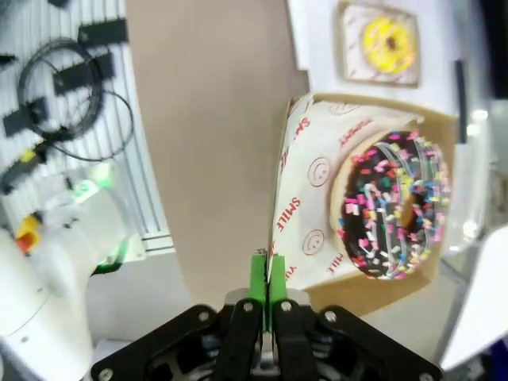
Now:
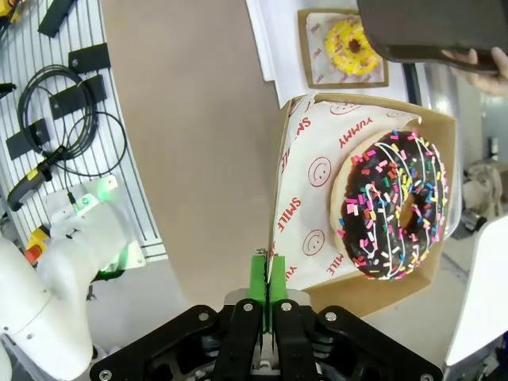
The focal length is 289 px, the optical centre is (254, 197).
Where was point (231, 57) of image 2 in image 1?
[263, 42]
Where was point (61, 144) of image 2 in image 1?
[63, 125]
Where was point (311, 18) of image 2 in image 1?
[349, 11]
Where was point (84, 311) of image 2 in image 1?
[84, 310]
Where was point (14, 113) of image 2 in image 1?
[14, 88]
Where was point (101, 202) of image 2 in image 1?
[101, 190]
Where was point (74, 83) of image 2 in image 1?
[82, 60]
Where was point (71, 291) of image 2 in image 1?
[70, 288]
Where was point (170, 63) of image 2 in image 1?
[196, 42]
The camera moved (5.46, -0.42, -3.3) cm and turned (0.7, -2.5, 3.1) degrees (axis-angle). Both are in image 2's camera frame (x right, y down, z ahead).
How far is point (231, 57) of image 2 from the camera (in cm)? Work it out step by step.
In image 1: (263, 42)
Lens distortion: too large to triangulate
Estimated depth ≈ 42.4 cm
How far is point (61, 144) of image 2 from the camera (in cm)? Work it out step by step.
In image 1: (63, 125)
Lens distortion: too large to triangulate
Estimated depth ≈ 55.3 cm
